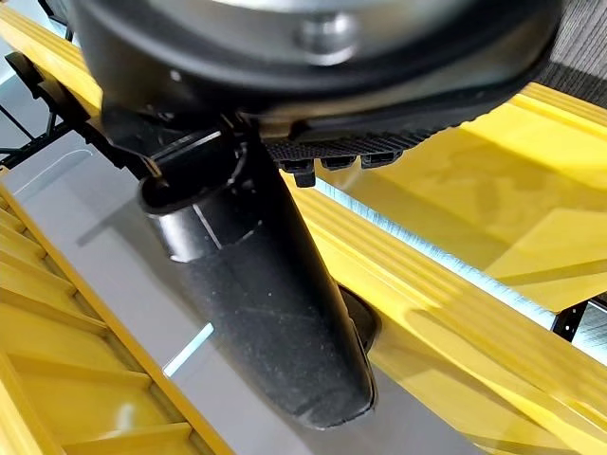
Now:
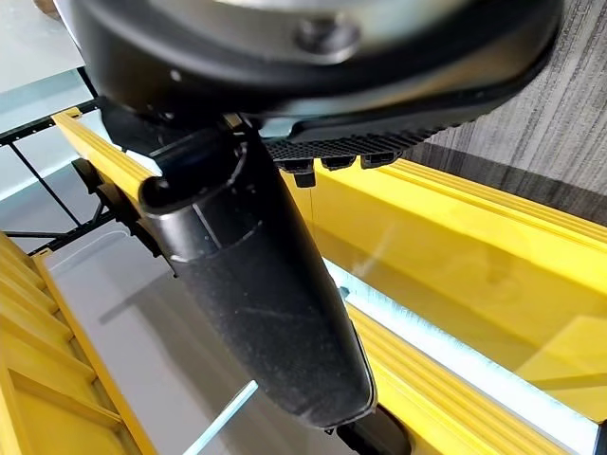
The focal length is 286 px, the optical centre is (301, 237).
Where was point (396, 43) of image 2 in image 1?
on the gripper
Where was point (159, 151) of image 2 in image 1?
on the gripper
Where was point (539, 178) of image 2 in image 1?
hidden
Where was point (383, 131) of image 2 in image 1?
on the gripper
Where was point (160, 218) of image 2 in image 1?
on the gripper
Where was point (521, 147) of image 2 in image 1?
hidden
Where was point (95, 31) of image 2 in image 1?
on the gripper
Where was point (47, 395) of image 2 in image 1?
[19, 302]
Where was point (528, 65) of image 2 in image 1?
on the gripper
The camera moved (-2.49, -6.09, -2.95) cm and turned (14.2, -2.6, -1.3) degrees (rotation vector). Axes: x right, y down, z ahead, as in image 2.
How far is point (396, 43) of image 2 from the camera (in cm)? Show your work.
Same point in image 1: it moves with the camera, so can't triangulate
Depth by eye ≈ 4.4 cm
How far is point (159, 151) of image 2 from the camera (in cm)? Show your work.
Same point in image 1: it moves with the camera, so can't triangulate
Depth by eye ≈ 5.4 cm
